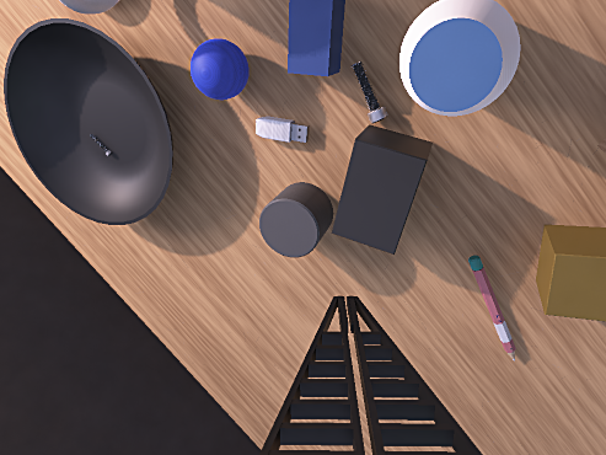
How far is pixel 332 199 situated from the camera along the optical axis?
32.6cm

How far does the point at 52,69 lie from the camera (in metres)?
0.349

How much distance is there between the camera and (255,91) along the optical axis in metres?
0.311

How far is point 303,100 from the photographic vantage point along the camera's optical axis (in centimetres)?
30.2

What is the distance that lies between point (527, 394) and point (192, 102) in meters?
0.355

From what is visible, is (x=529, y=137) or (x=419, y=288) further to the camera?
(x=419, y=288)

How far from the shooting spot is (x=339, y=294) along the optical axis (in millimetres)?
361

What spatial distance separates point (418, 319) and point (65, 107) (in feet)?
1.159

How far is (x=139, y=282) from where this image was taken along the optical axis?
0.442m

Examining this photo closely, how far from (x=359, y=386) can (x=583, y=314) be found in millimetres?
209

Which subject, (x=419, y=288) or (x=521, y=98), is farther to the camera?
(x=419, y=288)

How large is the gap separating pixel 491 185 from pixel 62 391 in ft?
1.781

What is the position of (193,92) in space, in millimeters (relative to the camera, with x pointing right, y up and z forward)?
(-85, 105, 329)

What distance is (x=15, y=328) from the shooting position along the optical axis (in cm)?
52.4

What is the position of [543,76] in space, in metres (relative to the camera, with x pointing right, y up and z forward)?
(0.141, 0.088, 0.247)

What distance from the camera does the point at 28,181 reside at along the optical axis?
1.427 ft

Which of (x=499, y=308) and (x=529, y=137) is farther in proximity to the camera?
(x=499, y=308)
